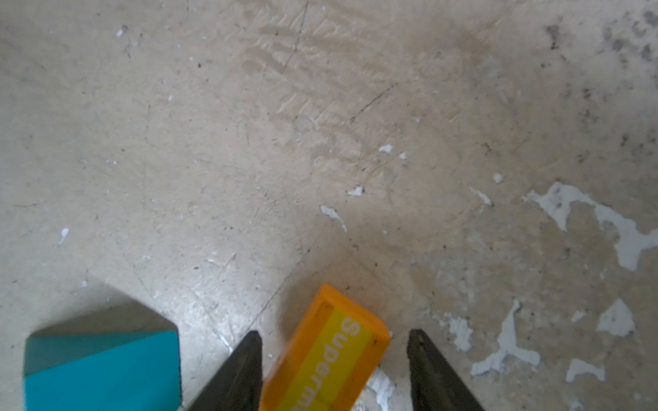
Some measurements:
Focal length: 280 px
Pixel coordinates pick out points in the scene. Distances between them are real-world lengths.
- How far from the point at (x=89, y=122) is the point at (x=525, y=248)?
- 17.9 centimeters.
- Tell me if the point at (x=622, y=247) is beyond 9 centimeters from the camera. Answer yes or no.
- Yes.
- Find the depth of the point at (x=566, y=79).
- 11.0 centimeters.
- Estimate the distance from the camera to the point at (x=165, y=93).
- 11.1 centimeters.
